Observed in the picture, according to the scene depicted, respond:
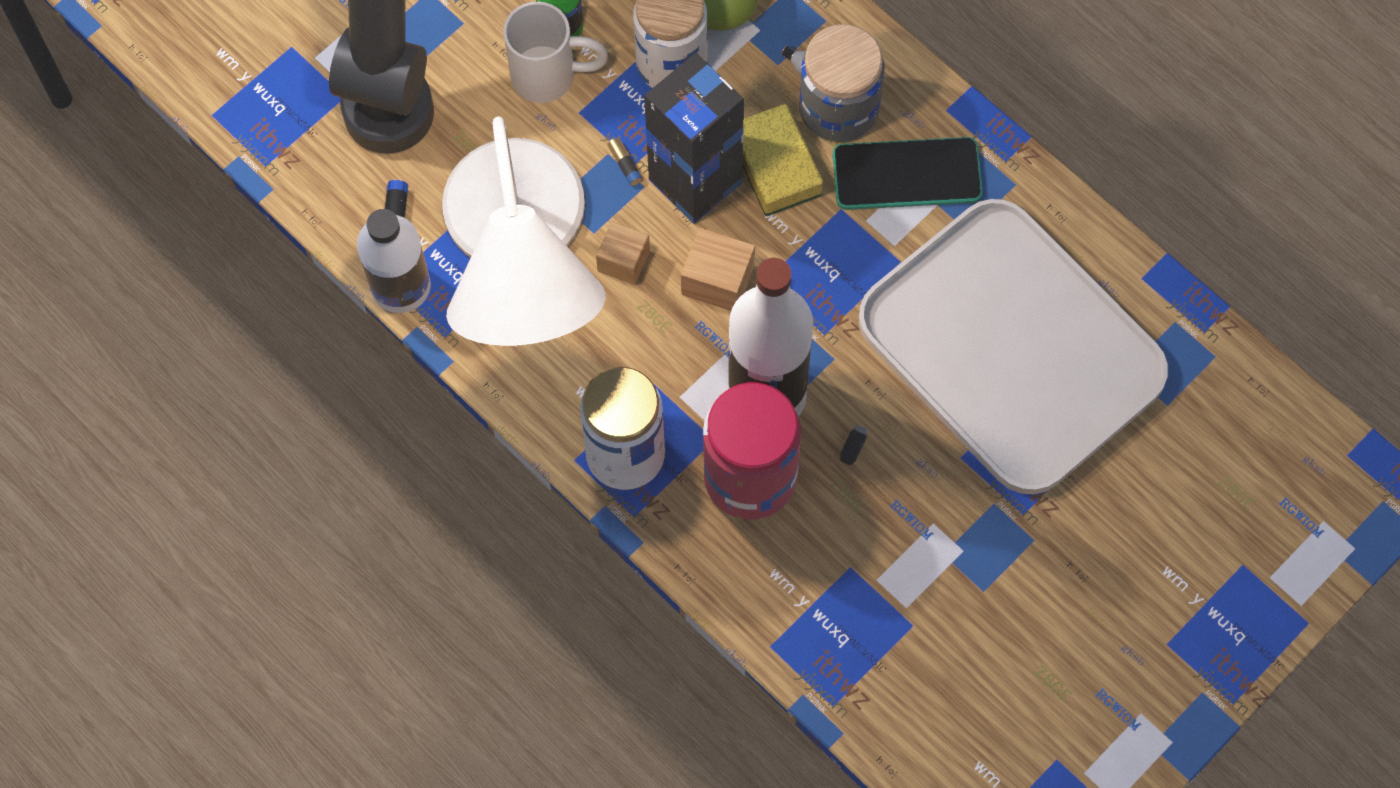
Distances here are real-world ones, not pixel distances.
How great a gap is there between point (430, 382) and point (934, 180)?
0.964 m

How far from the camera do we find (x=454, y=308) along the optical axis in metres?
2.312

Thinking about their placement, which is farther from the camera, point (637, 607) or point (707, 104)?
point (637, 607)

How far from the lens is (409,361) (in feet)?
11.021

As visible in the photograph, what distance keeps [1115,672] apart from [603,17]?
84.7cm

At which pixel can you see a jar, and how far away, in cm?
(841, 83), 253.2 cm

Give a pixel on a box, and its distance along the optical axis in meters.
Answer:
(694,137), 2.423 meters

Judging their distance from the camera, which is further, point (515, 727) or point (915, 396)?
point (515, 727)

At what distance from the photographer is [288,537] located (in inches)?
129.03

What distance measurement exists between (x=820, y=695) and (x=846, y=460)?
0.230 metres

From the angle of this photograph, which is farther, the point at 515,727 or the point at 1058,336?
the point at 515,727

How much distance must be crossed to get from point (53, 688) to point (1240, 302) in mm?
1583

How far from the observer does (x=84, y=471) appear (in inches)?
130.28

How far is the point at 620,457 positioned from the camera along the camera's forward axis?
240.8 cm

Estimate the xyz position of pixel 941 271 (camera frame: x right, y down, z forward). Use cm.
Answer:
(23.9, -12.1, 257.7)

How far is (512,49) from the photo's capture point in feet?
8.414

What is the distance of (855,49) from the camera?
254.4 cm

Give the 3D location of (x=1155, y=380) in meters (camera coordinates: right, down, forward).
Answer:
(0.443, -0.013, 2.535)

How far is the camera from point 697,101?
7.993ft
